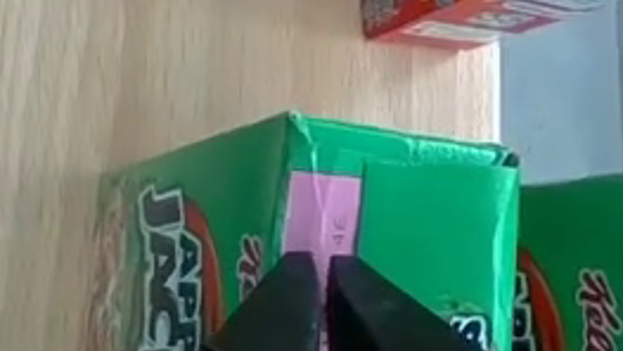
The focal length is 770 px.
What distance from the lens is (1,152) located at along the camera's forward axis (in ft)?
0.65

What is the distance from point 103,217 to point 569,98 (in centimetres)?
137.9

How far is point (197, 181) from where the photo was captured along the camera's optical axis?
0.14 m

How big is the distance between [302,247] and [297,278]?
0.01 m

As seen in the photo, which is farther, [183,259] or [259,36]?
[259,36]

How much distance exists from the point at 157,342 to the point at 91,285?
0.06 metres

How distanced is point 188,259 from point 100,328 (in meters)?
0.07

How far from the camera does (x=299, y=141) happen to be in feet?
0.36

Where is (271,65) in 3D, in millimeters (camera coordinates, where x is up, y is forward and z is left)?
(34, 234, 13)

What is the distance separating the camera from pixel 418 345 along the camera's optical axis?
0.255ft

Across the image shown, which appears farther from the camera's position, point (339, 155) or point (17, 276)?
point (17, 276)

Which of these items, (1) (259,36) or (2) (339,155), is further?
(1) (259,36)

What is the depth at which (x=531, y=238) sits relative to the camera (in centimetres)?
16.5

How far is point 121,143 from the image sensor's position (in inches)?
8.34

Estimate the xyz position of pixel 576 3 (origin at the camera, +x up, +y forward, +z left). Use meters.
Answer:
(0.045, 0.206, -0.069)

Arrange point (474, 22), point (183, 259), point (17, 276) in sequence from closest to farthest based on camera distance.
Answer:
point (183, 259), point (17, 276), point (474, 22)

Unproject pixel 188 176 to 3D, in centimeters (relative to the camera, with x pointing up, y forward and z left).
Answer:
(0.0, 14.7, 2.4)

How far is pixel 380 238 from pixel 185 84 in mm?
122

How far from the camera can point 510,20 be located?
0.733 feet

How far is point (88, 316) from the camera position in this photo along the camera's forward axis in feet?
0.67

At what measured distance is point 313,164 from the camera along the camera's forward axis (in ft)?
0.36

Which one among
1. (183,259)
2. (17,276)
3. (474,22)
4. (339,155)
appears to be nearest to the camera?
(339,155)

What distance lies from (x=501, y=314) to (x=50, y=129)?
133 millimetres
